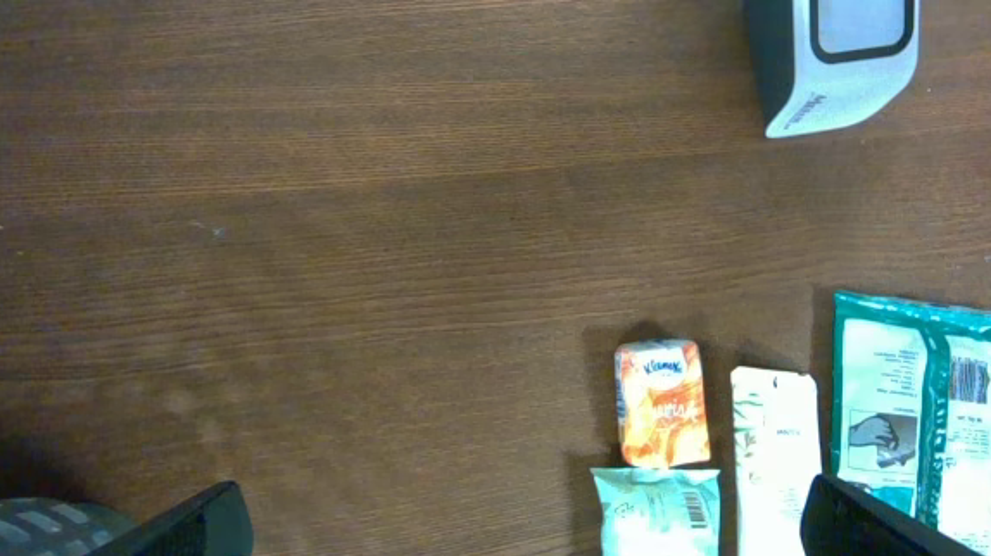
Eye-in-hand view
Turning the camera which way, left or right, would succeed in moving the barcode near (x=967, y=370) toward the centre of the frame?

Right.

If the image were rotated 180 degrees in its own plane, which side of the pale green plastic packet near (x=660, y=503) would the barcode near (x=967, y=370) be on, left or right?

Left.

In a 1x2 grid whose cells are indexed by decreasing x, which cell contains the pale green plastic packet near (x=660, y=503), column 1 or column 0?

Column 0.

